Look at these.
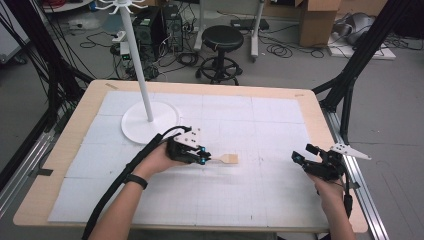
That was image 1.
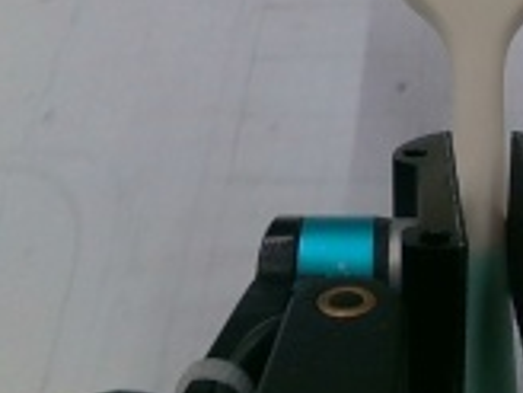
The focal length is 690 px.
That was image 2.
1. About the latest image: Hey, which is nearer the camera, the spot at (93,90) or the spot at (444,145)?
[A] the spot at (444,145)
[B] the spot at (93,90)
A
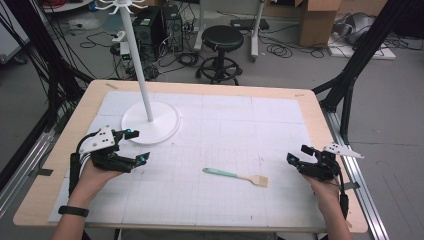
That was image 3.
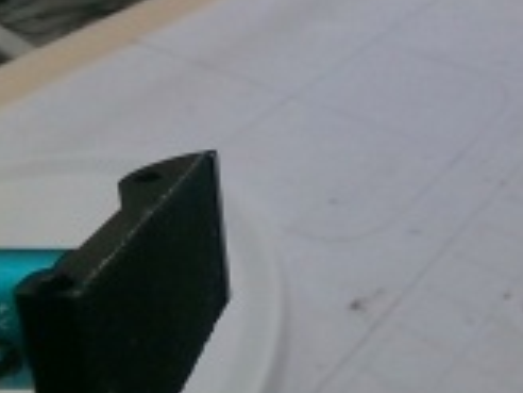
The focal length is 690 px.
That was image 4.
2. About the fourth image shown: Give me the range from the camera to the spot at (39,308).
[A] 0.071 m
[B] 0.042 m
A
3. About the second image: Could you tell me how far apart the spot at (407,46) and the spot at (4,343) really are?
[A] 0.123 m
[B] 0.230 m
A
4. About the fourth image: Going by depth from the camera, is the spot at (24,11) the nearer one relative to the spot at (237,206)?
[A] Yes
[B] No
B
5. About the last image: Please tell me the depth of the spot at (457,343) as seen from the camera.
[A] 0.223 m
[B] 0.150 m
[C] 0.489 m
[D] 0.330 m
A
